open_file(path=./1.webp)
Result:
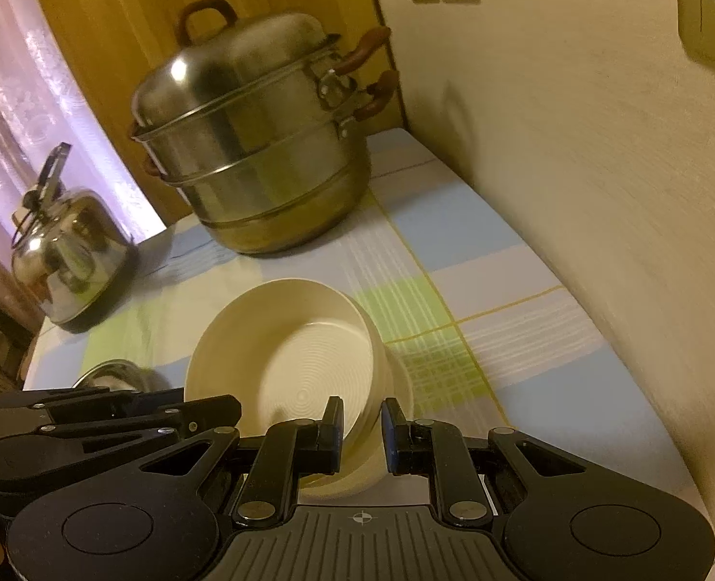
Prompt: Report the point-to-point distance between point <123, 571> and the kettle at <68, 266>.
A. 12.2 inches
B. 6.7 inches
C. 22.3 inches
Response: C

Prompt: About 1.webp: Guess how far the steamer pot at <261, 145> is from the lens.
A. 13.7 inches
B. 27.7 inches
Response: A

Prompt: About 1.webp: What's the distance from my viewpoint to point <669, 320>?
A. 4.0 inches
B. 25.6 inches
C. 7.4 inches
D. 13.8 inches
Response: C

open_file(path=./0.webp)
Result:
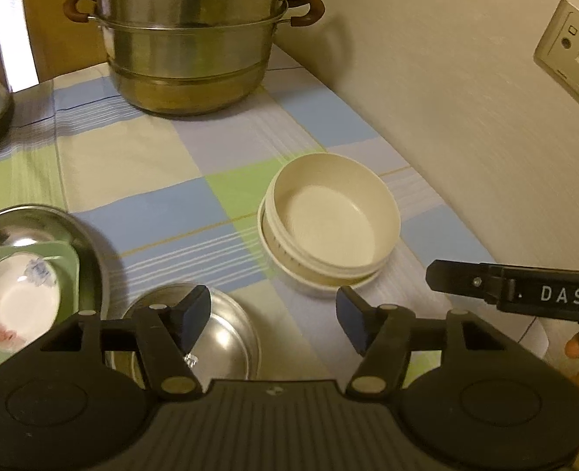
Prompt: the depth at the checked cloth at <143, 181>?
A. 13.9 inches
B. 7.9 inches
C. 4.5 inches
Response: A

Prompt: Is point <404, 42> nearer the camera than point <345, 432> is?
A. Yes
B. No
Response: B

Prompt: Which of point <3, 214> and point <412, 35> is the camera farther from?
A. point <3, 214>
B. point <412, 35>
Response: B

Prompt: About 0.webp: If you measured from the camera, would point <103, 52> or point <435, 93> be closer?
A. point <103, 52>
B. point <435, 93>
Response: B

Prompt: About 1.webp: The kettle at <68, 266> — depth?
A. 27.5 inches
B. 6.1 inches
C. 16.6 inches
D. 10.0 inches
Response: C

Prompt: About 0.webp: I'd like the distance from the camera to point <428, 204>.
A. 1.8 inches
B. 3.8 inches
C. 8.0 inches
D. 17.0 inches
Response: D

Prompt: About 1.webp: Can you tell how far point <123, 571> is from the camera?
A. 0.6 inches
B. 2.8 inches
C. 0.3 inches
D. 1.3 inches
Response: D

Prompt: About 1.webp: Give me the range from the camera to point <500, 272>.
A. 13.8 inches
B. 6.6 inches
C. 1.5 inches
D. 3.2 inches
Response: A

